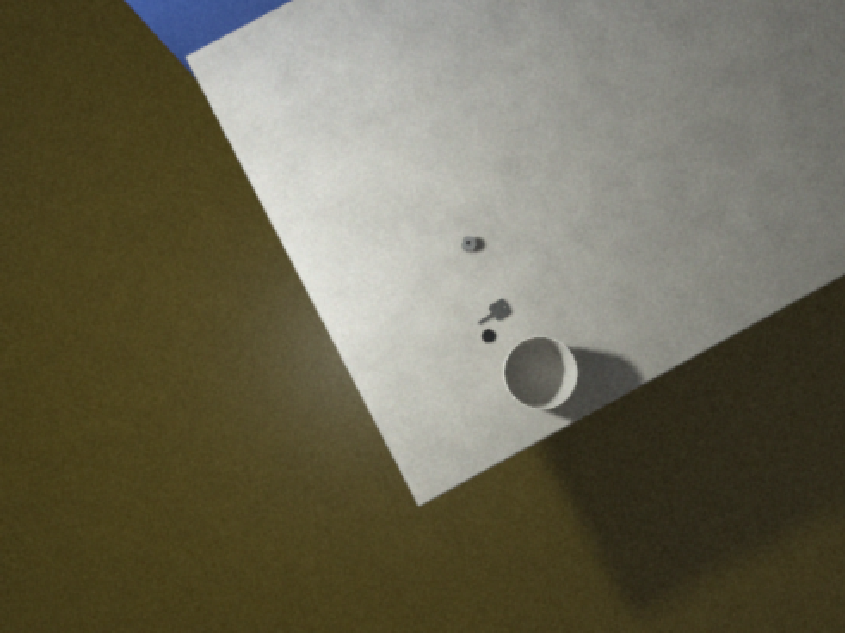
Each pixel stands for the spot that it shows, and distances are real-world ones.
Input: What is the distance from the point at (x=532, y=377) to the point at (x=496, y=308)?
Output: 0.108 meters
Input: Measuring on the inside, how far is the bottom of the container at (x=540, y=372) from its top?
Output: 0.093 meters
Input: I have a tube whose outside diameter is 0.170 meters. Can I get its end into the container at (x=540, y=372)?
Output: nope
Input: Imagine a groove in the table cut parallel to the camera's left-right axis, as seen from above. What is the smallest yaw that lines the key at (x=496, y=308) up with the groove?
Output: 31 deg
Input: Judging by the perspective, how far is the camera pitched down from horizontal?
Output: 84 deg
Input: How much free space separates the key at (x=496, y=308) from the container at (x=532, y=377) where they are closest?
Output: 0.044 meters
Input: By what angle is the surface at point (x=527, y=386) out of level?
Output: 0 deg
